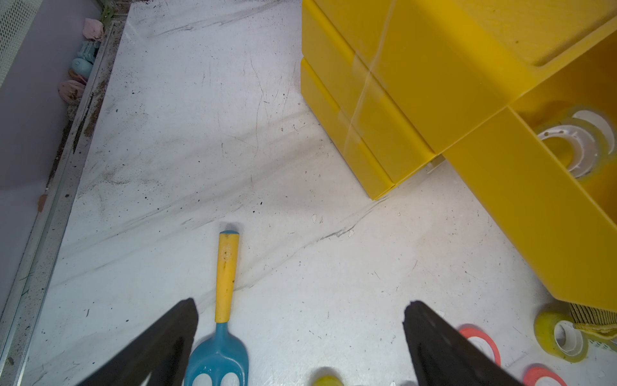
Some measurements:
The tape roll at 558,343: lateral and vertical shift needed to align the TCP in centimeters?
right by 30.8 centimeters; down by 18.5 centimeters
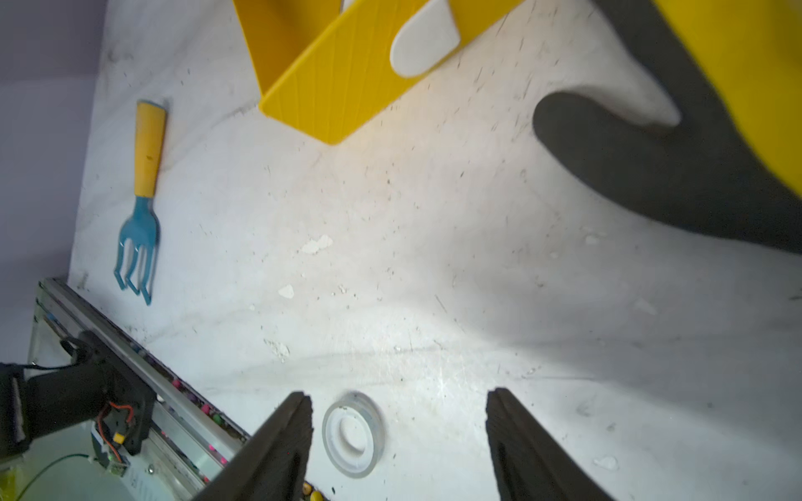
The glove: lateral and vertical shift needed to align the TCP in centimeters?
right by 11.5 centimeters; up by 6.0 centimeters
